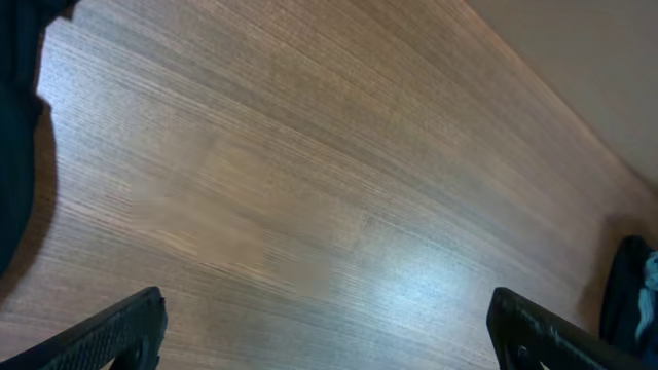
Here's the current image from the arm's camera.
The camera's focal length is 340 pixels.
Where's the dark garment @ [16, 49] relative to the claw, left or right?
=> Left.
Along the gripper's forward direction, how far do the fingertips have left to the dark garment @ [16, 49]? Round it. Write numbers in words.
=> Sixteen centimetres.
